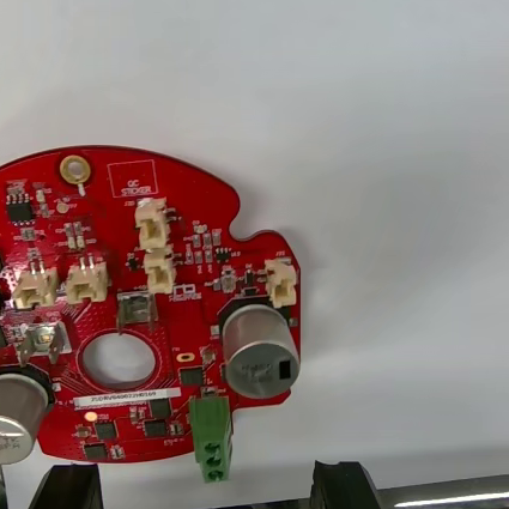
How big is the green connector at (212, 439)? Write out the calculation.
True size ≈ 2.1 cm
Edges: (208, 397), (217, 480)
Apparent size = √((217 - 208)² + (480 - 397)²) = 83 px
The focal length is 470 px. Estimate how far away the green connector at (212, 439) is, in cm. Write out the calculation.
Distance from the camera = focal length × true size / apparent size = 470 × 2.1 / 83 = 11.9 cm
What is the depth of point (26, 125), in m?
0.106
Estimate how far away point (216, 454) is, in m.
0.117
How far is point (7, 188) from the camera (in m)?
0.097
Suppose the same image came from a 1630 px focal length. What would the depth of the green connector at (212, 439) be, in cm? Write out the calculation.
Distance from the camera = focal length × true size / apparent size = 1630 × 2.1 / 83 = 41.2 cm
